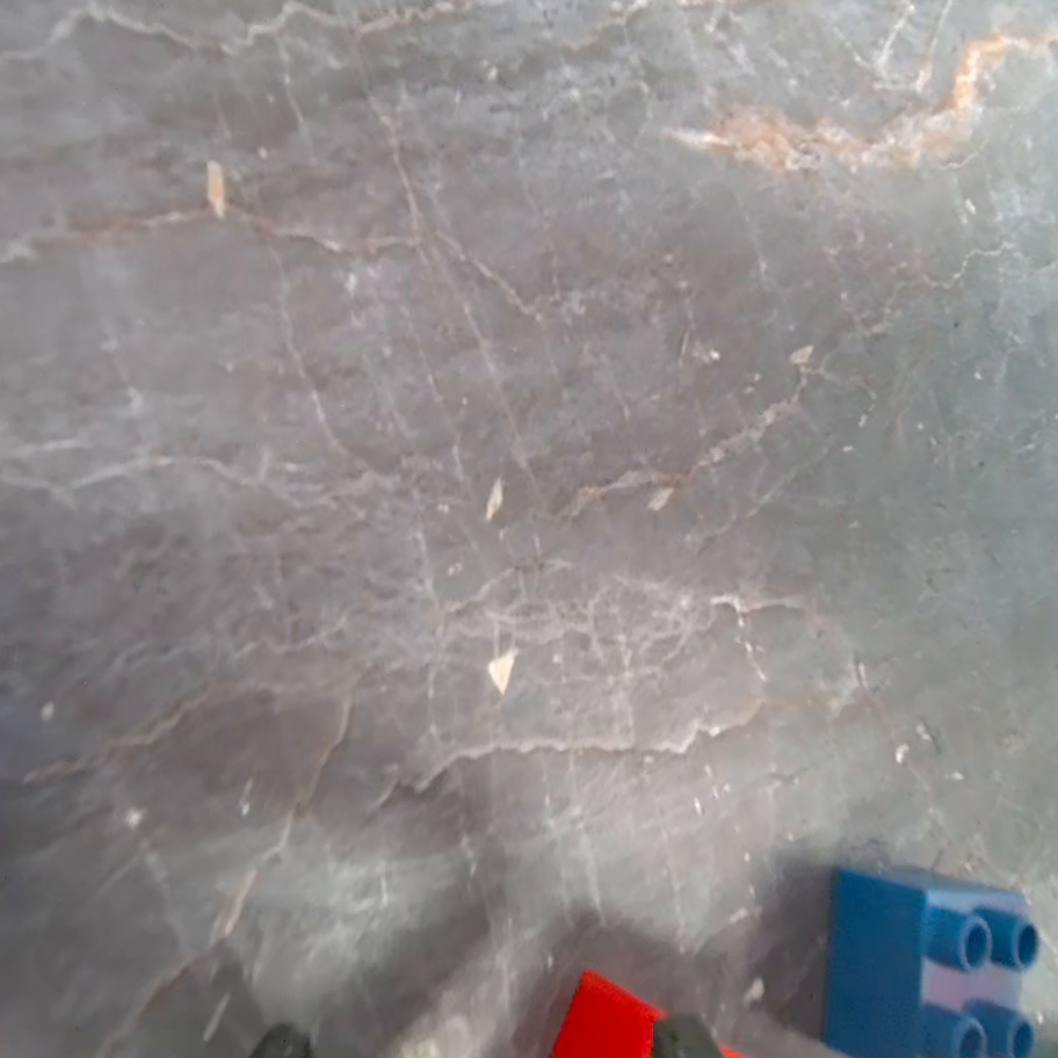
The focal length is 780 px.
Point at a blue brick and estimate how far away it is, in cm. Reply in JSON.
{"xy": [935, 942], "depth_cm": 13.9}
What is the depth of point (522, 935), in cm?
11.9
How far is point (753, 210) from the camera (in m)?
0.150
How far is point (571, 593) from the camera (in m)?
0.126
